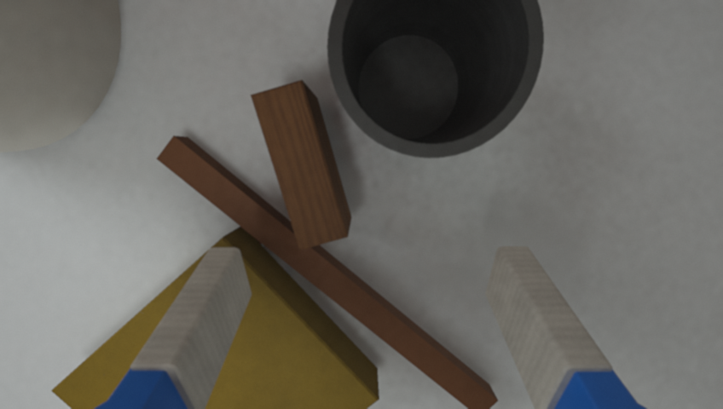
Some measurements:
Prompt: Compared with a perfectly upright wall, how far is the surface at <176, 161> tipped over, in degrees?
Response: 90 deg

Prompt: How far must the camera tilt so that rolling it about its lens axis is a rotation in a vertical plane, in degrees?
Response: 81 deg

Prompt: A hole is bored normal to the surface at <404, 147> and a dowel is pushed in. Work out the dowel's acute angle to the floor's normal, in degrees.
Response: 0 deg

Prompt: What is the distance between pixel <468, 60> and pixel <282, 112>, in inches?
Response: 3 inches

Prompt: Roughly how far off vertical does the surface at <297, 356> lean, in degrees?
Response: 90 deg

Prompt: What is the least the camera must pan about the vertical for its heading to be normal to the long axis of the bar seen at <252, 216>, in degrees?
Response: 41 deg

